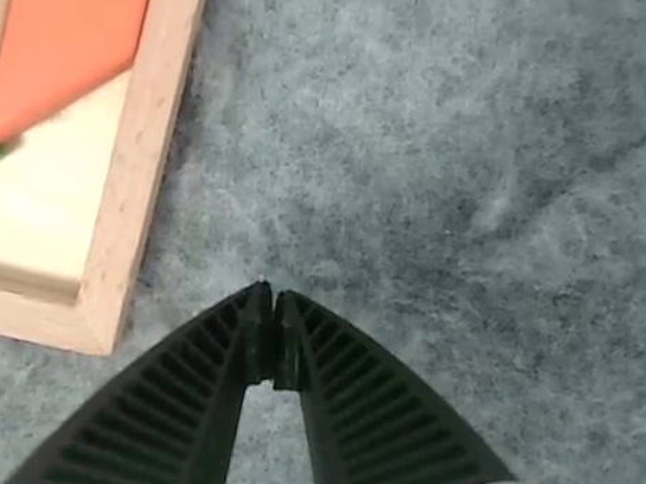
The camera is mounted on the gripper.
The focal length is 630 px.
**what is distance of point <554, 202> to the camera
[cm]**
approx. 14.5 centimeters

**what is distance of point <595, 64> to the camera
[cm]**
approx. 14.3 centimeters

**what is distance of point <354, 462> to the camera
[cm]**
approx. 8.7 centimeters

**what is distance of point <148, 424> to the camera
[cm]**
approx. 9.2 centimeters

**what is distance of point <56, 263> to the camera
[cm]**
approx. 13.8 centimeters

